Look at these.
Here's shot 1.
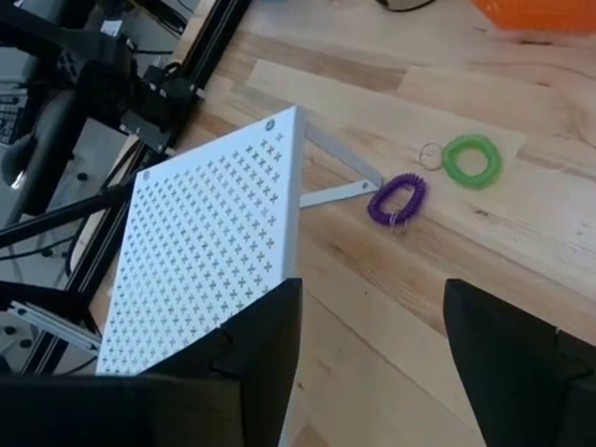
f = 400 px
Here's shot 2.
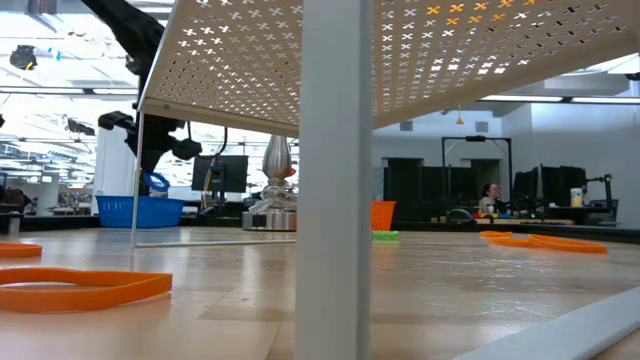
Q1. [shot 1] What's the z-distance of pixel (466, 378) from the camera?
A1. Approx. 88 millimeters

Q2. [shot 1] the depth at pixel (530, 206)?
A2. Approx. 297 millimeters

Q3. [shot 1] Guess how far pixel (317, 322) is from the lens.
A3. Approx. 400 millimeters

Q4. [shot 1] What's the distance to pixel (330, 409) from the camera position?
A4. Approx. 361 millimeters

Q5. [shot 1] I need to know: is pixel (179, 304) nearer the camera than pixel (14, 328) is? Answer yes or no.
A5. Yes

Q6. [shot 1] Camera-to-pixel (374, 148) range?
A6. Approx. 414 millimeters

